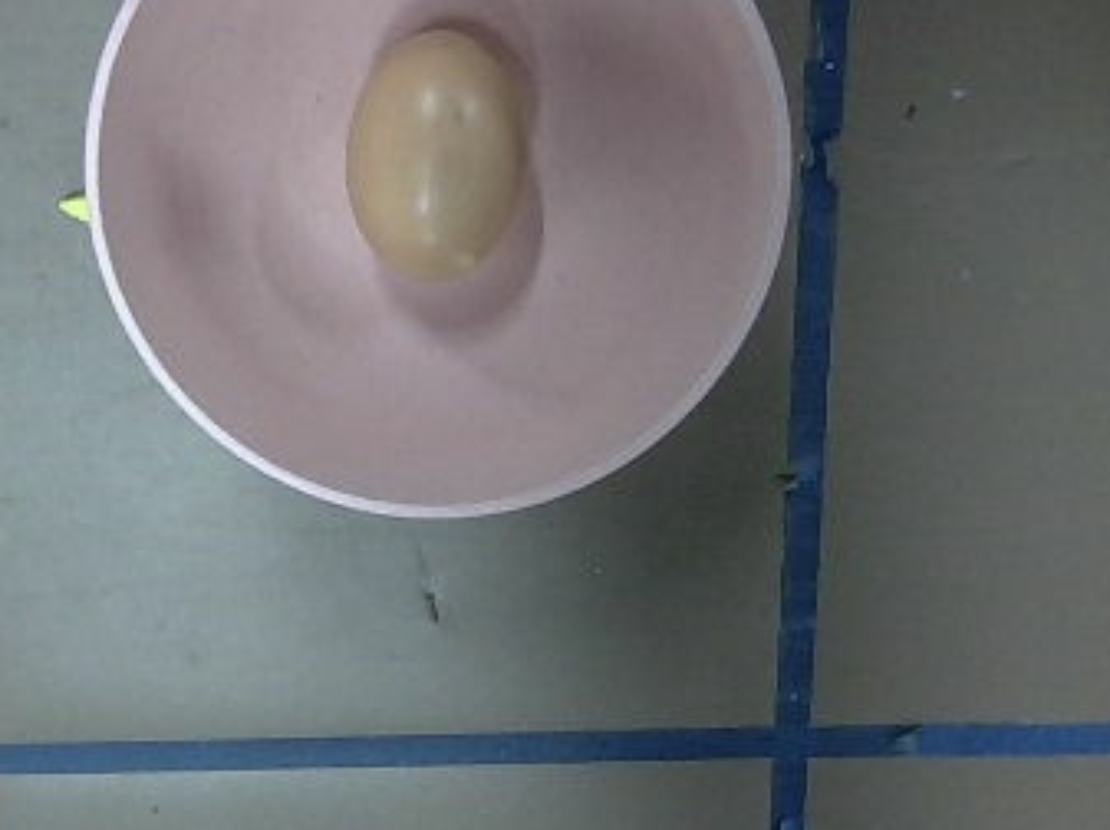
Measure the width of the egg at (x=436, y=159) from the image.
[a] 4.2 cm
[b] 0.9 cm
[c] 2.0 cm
a
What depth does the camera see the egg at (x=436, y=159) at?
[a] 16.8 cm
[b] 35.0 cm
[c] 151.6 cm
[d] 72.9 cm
b
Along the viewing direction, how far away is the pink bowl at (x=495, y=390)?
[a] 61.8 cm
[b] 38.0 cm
b
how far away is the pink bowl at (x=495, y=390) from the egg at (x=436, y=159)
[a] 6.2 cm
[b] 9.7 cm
a
